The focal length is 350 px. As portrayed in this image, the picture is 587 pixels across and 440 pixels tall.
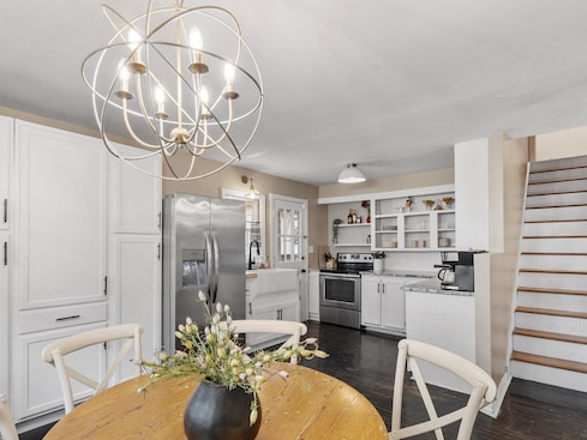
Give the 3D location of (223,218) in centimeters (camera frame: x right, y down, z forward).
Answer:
(-75, -1, 368)

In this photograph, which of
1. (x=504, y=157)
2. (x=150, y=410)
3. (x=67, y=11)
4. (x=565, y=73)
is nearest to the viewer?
(x=150, y=410)

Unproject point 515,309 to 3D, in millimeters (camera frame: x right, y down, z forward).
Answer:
(2298, 945, 3763)

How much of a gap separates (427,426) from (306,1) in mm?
1813

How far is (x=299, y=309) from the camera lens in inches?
204

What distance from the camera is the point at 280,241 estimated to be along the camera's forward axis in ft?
17.8

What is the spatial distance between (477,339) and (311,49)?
266cm

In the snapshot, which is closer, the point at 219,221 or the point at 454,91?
the point at 454,91

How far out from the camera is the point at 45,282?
7.71 ft

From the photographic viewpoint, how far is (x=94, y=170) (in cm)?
265

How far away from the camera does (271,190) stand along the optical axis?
5.31 m

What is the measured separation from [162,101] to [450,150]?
352 centimetres

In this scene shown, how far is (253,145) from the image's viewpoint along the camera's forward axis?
3720 mm

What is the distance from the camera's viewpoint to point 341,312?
5.36 meters

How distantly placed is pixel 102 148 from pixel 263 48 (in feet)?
5.29

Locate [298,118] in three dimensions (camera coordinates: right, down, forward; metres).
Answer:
(0.03, -0.85, 2.97)

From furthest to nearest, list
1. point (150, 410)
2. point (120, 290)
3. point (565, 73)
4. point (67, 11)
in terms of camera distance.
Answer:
point (120, 290) → point (565, 73) → point (67, 11) → point (150, 410)

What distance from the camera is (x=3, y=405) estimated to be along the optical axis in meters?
0.97

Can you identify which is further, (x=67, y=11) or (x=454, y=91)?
(x=454, y=91)

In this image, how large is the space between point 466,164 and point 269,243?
2765mm

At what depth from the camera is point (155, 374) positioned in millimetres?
976

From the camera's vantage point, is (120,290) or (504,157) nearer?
(120,290)

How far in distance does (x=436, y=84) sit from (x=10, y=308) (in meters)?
3.20
